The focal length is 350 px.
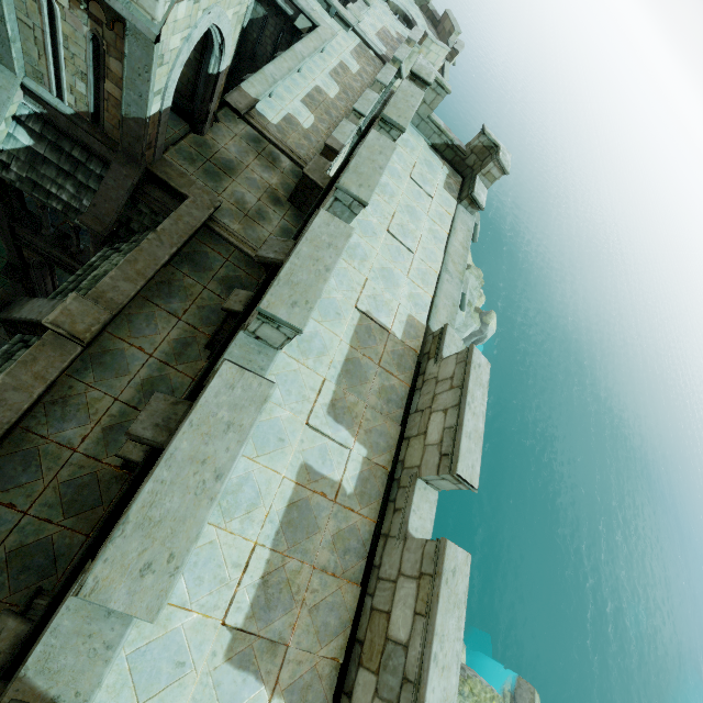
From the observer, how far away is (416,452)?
589cm

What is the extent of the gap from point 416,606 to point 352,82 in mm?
23613

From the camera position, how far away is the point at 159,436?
4.26 metres

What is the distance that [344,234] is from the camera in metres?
5.43

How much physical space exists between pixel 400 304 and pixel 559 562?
62.5m

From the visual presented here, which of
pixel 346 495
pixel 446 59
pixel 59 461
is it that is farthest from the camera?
pixel 446 59

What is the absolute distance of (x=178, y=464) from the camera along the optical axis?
3213 millimetres

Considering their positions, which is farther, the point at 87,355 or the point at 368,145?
the point at 87,355

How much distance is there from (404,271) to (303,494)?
5419 millimetres

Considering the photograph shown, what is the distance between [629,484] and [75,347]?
313 ft

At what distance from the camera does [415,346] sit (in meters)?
7.51

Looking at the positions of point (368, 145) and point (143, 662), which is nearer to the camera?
point (143, 662)

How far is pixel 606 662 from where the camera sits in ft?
155

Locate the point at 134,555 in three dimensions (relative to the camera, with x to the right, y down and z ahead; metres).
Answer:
(-1.74, 1.63, 2.81)

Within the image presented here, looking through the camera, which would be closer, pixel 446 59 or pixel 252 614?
pixel 252 614

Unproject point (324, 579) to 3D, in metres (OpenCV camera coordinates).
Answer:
(-0.37, 3.13, 4.83)

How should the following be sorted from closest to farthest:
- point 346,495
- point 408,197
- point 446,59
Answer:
point 346,495 → point 408,197 → point 446,59

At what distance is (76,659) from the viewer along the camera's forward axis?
9.77 ft

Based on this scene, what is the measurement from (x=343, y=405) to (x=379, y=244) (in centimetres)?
403

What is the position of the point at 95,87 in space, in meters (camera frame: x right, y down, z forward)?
(-6.36, -6.55, 8.72)

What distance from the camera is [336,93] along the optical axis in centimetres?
1833

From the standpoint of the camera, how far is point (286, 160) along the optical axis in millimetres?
14094

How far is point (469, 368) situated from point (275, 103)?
15.4 m
